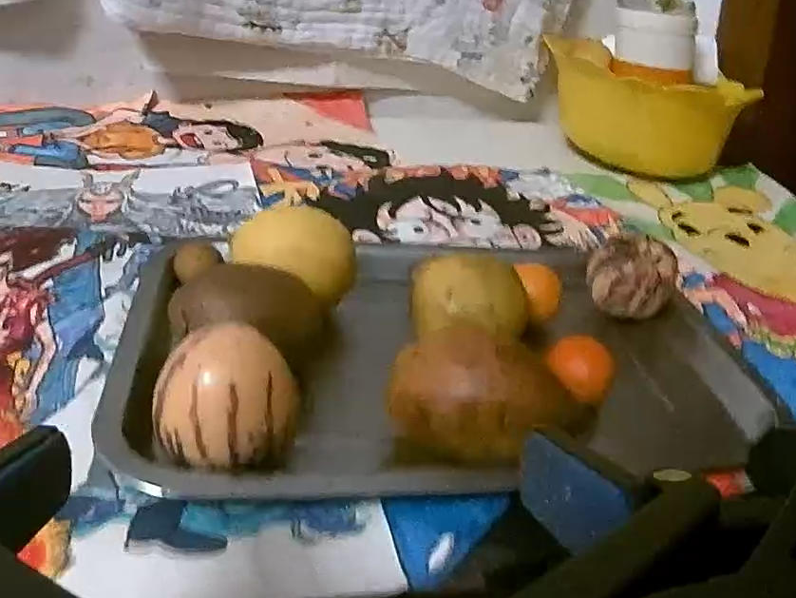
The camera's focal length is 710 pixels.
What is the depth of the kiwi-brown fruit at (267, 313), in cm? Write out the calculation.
True size: about 6.6 cm
Endpoints: (172, 296), (324, 324)
Size in pixels = sqrt((324 - 172)^2 + (324 - 296)^2) = 155 px
Depth = focal length * true size / size in pixels = 710 * 6.6 / 155 = 30.2 cm
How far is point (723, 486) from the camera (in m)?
0.244
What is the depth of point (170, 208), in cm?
46.2
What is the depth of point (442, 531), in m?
0.229
